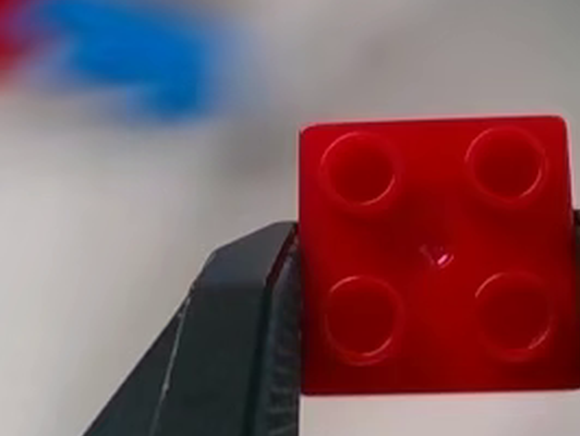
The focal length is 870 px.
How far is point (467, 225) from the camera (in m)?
0.095
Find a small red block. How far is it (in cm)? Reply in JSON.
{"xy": [437, 256], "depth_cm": 9.4}
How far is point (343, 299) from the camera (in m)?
0.093
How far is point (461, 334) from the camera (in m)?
0.092
